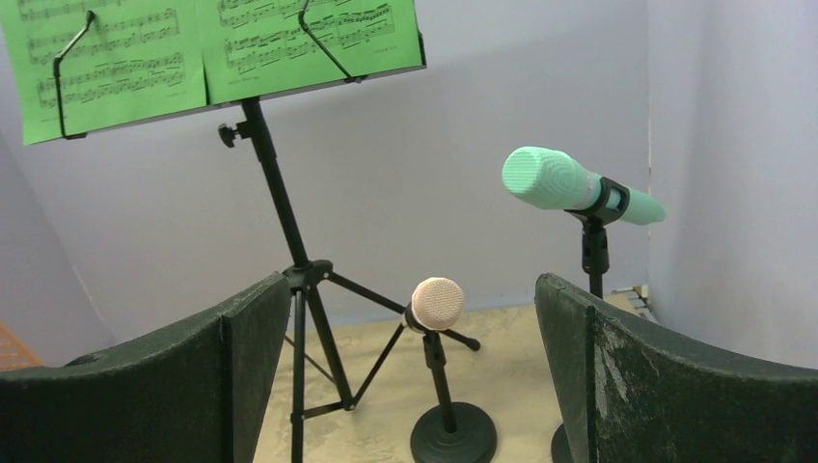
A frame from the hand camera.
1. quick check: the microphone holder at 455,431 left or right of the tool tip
right
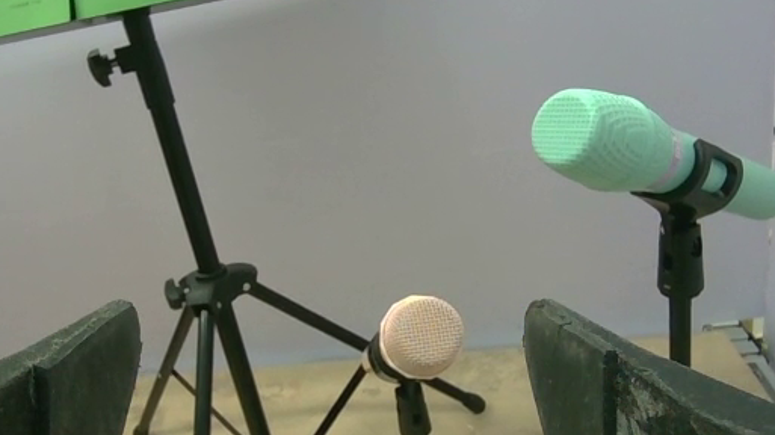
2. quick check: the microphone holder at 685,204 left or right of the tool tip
right
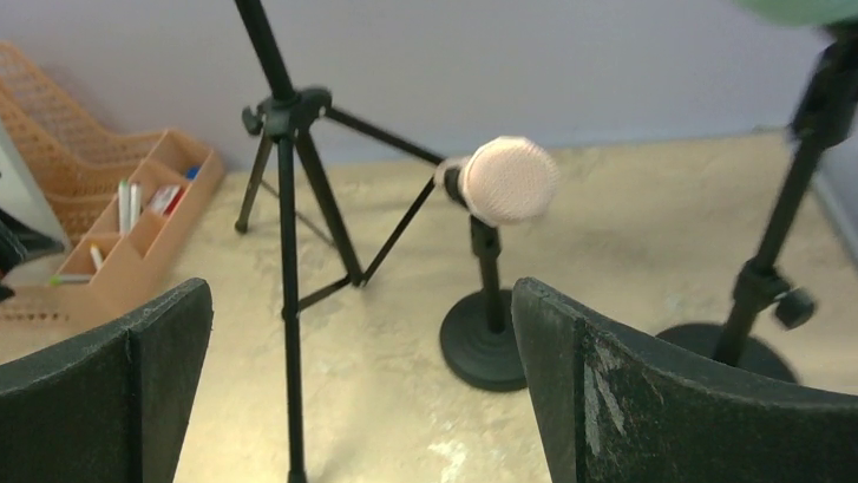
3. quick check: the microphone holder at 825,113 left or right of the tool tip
right
